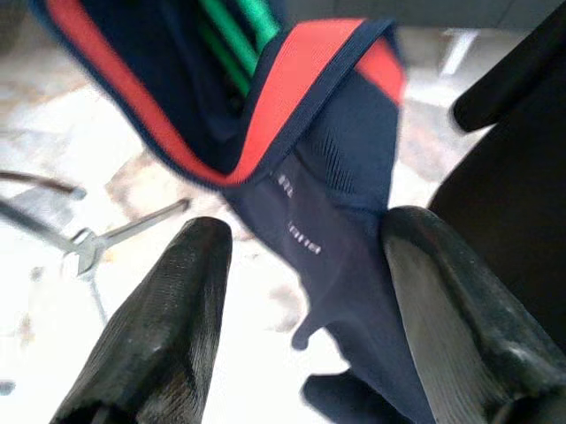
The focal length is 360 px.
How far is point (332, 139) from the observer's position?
3.88 inches

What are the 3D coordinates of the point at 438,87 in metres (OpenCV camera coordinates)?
(0.421, -0.344, 0.977)

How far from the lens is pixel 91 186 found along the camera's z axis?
898mm

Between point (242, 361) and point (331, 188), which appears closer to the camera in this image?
point (331, 188)

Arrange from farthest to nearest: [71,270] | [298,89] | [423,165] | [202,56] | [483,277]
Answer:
1. [423,165]
2. [71,270]
3. [202,56]
4. [298,89]
5. [483,277]

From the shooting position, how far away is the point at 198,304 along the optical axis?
0.06 m

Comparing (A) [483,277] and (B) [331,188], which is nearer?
(A) [483,277]

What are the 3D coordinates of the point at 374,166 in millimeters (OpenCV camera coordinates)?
(25, -13, 100)

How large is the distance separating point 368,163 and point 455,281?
44 millimetres

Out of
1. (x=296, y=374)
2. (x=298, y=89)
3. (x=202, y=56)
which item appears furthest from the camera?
(x=296, y=374)

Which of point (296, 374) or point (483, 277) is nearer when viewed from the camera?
point (483, 277)

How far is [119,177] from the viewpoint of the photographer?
90.4 cm

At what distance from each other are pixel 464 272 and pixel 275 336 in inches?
28.92

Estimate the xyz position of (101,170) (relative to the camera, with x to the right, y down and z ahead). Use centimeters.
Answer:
(-47.7, -10.4, 91.4)

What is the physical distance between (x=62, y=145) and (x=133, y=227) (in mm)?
475

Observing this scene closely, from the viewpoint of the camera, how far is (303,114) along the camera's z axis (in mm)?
92

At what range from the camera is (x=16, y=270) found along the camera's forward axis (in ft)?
2.70

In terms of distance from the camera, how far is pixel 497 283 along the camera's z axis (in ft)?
0.21

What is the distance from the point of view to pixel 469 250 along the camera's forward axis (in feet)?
0.24

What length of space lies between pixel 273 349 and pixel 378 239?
70.5 cm

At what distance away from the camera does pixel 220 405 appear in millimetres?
704

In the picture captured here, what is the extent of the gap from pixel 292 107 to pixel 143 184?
2.894 feet

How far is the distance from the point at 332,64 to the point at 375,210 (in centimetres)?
4.1
